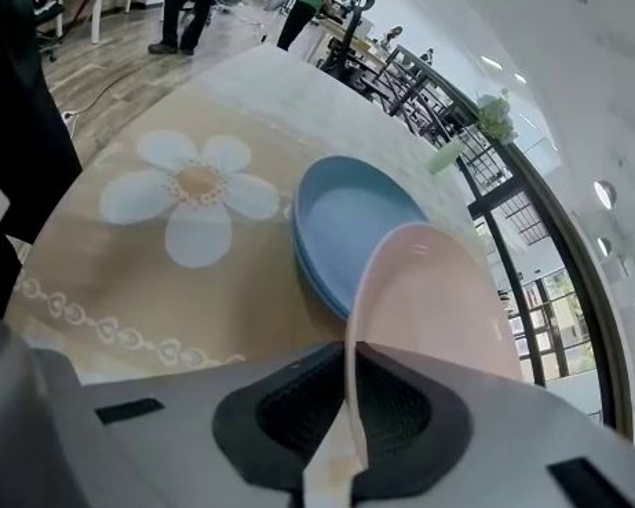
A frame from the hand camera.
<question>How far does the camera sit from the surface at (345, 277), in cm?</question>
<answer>Around 23.4 cm.</answer>
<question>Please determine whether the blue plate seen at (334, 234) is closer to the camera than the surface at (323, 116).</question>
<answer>yes</answer>
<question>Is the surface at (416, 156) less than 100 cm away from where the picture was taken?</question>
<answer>yes</answer>
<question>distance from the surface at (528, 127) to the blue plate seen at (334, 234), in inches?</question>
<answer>Somewhere around 233.0 in.</answer>
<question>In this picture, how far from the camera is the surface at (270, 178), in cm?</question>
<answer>About 25.0 cm.</answer>
